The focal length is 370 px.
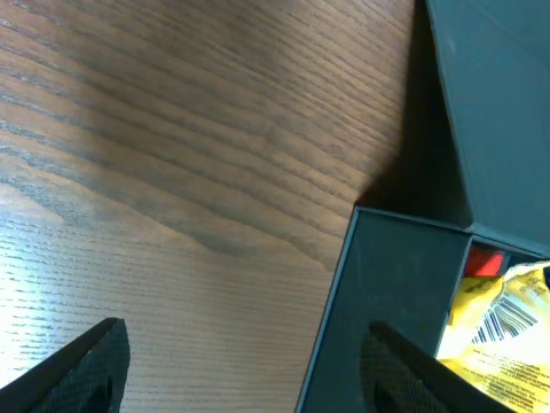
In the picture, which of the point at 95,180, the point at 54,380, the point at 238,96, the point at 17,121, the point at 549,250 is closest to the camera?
the point at 54,380

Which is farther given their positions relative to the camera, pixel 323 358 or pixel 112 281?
pixel 323 358

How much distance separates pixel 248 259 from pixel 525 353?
167 mm

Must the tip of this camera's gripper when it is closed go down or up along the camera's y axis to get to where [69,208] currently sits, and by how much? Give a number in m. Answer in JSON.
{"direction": "up", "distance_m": 0.033}

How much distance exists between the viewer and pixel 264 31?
206mm

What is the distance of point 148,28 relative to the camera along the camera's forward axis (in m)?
0.17

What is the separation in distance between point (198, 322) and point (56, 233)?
9.3cm

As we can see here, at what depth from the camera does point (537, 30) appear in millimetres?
334

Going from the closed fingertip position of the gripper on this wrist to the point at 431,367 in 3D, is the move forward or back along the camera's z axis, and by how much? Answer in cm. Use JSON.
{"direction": "back", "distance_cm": 2.4}

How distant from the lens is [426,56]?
0.27 m

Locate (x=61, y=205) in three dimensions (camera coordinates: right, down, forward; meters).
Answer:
(-0.101, 0.000, 0.166)

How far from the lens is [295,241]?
0.784 feet

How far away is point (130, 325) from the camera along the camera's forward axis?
0.632 feet

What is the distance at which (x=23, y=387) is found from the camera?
0.06 m

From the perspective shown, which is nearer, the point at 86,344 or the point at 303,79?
the point at 86,344

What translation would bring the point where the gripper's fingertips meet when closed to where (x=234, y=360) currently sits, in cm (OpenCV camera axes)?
(-1.6, 6.2, 13.5)

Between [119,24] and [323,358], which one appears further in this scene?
[323,358]

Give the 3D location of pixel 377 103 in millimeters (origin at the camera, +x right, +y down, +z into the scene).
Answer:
(68, -69, 256)

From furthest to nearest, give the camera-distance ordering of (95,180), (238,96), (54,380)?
(238,96) > (95,180) > (54,380)

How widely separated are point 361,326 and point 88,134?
195 millimetres

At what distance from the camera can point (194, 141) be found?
0.639 ft

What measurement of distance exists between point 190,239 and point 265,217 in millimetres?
48

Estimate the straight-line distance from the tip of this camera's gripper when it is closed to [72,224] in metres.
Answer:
0.12

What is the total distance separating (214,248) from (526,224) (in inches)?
7.10

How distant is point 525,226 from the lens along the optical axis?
0.738ft

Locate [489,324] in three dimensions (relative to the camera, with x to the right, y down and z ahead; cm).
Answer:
(12.3, 6.7, 22.4)

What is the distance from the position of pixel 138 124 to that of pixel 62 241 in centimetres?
6.7
